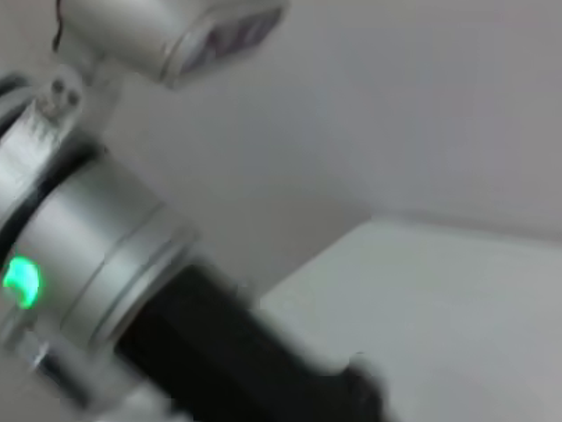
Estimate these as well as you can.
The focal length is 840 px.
**Question:** The surface at column 335, row 187 is it farther from camera than the surface at column 344, row 67?
**Answer:** yes

**Question:** Is the surface at column 388, row 300 located more distant from the camera compared to the surface at column 508, row 354?
**Answer:** yes

**Question:** Let me know the depth of the surface at column 539, row 34. Report lengths in mm. Roughly is fine.
**Answer:** 585 mm

**Question:** Are the camera and the surface at column 526, row 114 separated by more than 1000 mm?
**Answer:** no

**Question:** depth from camera for the surface at column 480, row 248
Report lengths in mm. Roughly is fine.
**Answer:** 746 mm

